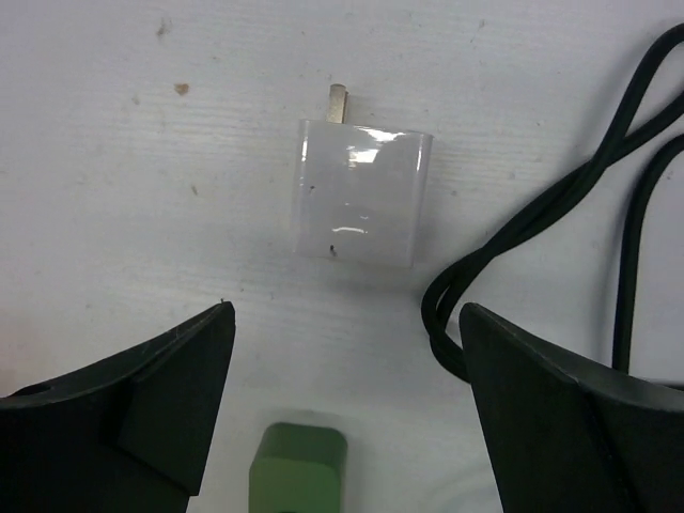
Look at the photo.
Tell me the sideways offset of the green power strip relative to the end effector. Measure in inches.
left: 0.9

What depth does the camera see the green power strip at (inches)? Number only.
7.9

